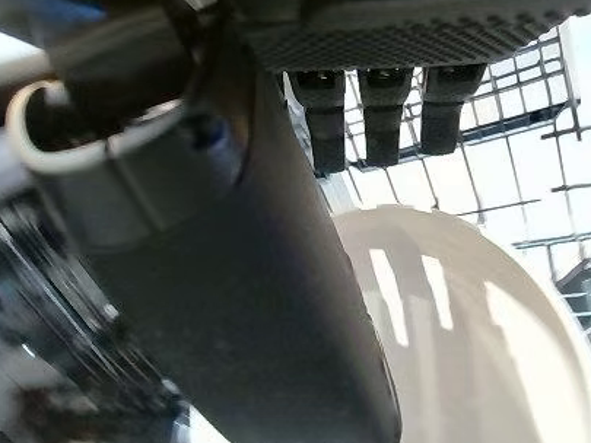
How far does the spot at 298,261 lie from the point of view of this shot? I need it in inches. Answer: 2.5
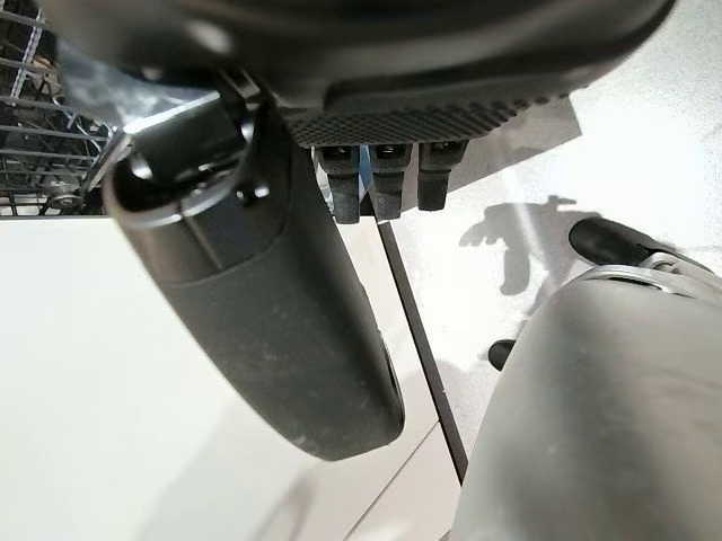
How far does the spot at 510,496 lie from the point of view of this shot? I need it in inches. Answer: 4.7
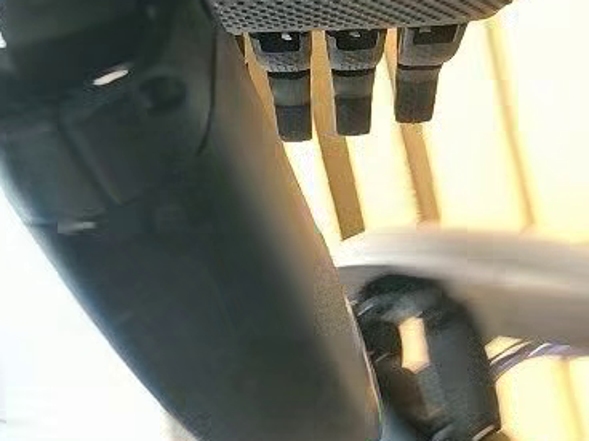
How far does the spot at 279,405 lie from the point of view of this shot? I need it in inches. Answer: 3.2
